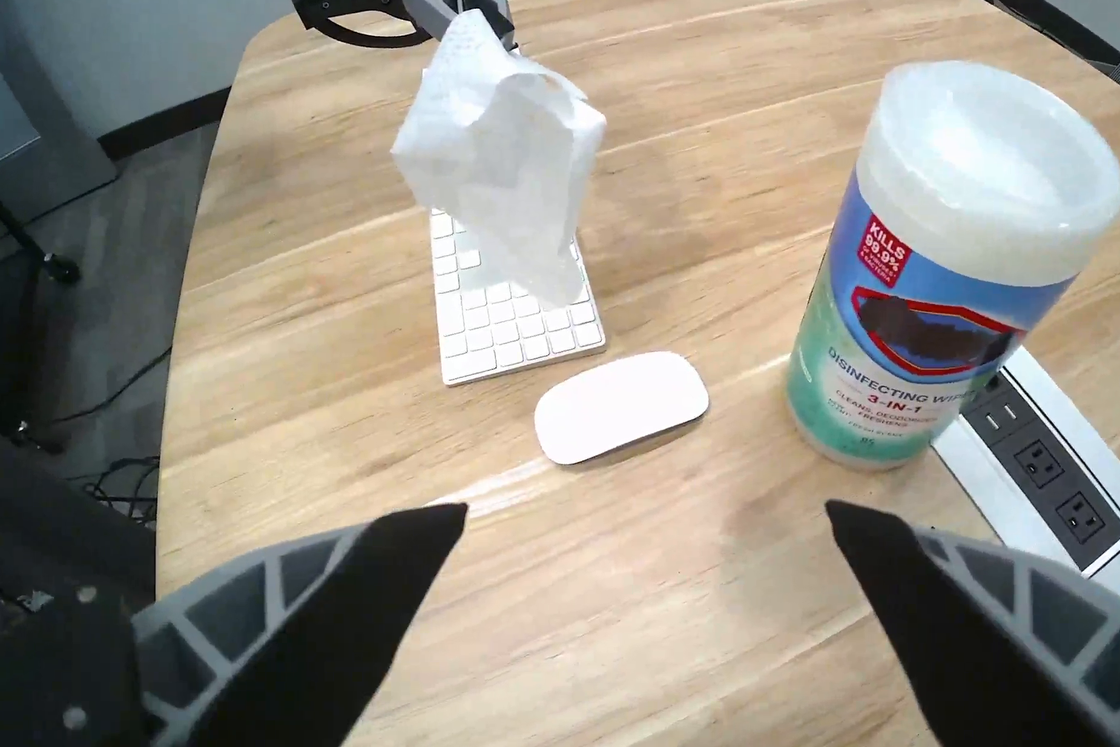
**Question:** From end to end, how long is the glossy white mouse, in centimetres?
**Answer:** 11.3 cm end to end.

**Question:** between the glossy white mouse and the tall wipe canister which is further from camera
**Answer:** That would be the glossy white mouse.

**Question:** Give me the direct distance from the slim white keyboard at pixel 493,327 to the tall wipe canister at pixel 983,194. I need it in centimetres.
**Answer:** About 31.9 cm.

**Question:** What's the z-distance of the slim white keyboard from the camera, in centimetres?
**Answer:** It's about 41.8 cm away.

